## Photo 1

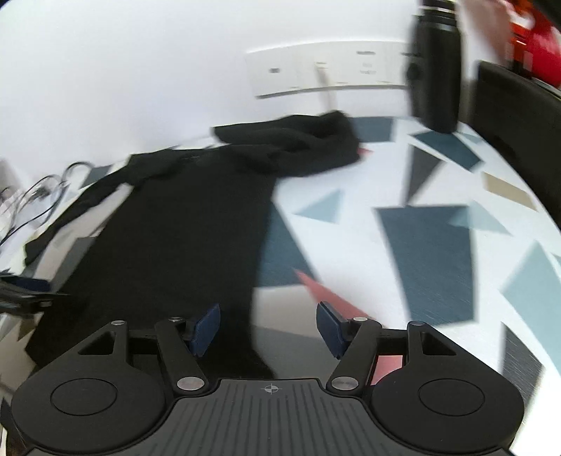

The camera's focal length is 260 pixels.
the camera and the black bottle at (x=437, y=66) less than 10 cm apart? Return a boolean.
false

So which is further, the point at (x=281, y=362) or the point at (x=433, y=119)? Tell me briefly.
Farther: the point at (x=433, y=119)

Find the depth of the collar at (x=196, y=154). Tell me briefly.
Looks like 42.1 cm.

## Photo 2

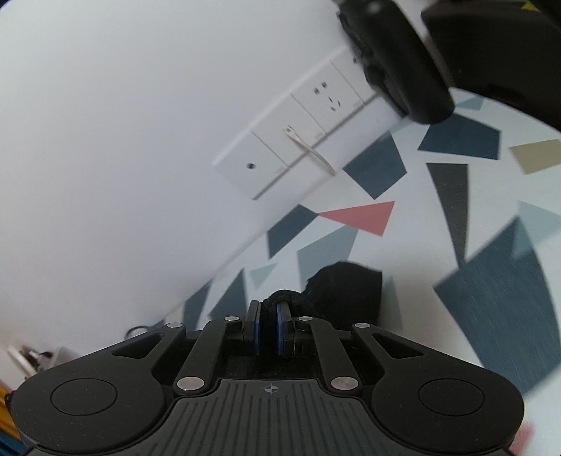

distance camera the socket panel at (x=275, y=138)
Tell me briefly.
The camera is 39.6 cm from the socket panel at (x=275, y=138).

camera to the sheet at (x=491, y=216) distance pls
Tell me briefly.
About 19.1 cm from the camera.

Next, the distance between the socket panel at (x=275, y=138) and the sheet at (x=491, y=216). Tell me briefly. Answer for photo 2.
Looks like 32.6 cm.

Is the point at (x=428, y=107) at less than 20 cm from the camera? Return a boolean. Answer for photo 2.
false

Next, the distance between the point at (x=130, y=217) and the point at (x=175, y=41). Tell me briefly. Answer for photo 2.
32.8 cm

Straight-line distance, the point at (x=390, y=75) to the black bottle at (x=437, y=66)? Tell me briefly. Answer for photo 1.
About 10.6 cm, straight-line.

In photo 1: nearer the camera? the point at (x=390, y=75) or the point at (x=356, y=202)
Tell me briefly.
The point at (x=356, y=202) is closer to the camera.

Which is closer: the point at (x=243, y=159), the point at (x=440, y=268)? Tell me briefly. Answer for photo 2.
The point at (x=440, y=268) is closer to the camera.

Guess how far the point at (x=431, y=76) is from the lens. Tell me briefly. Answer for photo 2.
Depth: 25.9 cm.

